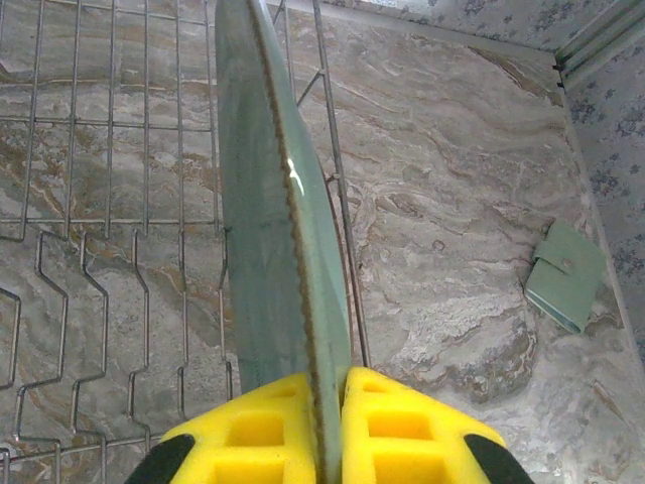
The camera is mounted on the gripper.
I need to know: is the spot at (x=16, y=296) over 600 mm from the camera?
No
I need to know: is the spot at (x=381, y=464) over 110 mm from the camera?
No
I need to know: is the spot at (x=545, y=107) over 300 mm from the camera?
Yes
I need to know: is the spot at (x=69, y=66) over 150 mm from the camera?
Yes
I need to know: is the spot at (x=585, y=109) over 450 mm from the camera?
Yes
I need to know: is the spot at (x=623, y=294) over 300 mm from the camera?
Yes
